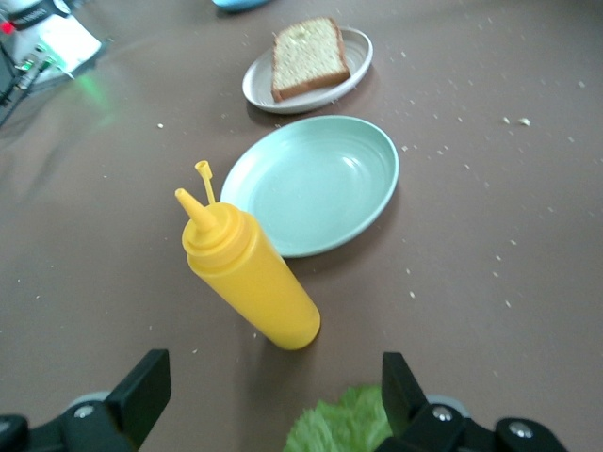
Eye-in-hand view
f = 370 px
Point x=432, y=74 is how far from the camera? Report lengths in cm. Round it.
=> 47 centimeters
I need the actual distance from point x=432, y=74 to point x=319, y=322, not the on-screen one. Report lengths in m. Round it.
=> 0.36 meters
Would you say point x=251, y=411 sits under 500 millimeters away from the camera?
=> yes
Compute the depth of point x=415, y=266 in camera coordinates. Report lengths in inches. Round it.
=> 12 inches
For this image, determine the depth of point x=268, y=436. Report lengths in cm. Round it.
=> 27 centimeters
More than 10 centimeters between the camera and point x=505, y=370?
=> yes
